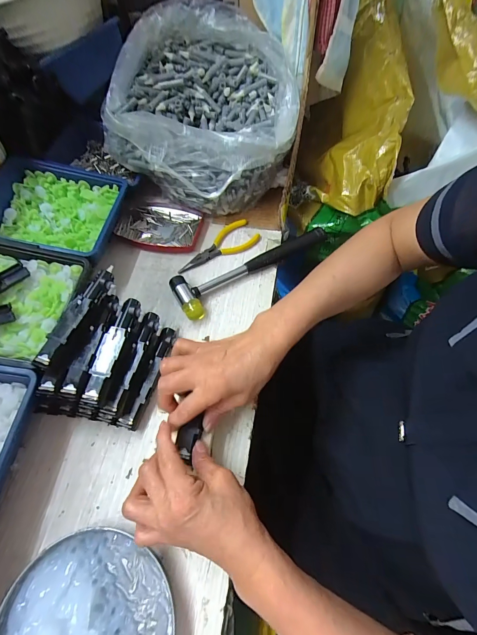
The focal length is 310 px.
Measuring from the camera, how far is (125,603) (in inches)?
10.59

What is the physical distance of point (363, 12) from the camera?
18.30 inches

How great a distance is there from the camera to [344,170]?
45.4 centimetres

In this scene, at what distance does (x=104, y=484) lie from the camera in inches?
12.39

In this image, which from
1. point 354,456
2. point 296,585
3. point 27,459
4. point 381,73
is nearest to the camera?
point 296,585

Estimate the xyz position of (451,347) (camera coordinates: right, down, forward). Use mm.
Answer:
(151, 21, 219)

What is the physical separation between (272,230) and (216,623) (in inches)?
17.56

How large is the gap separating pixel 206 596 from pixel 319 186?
54.6 centimetres

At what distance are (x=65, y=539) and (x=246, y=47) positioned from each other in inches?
25.85

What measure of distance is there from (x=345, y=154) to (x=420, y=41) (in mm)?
272

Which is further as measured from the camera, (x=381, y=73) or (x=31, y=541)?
(x=381, y=73)

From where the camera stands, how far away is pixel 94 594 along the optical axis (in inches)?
10.48

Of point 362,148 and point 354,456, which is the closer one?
point 354,456

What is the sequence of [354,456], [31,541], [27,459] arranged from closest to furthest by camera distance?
[31,541] < [27,459] < [354,456]

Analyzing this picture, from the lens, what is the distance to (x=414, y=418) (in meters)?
0.235

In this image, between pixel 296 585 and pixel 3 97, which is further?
pixel 3 97

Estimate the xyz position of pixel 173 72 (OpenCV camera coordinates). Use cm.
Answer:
(-9.9, -37.3, 47.0)

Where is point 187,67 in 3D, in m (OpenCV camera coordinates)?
(-0.077, -0.380, 0.469)

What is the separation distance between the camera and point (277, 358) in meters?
0.297

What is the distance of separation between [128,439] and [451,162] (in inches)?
20.84

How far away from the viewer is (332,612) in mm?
221

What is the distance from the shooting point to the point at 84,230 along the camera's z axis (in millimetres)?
431

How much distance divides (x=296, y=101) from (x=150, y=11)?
0.264m
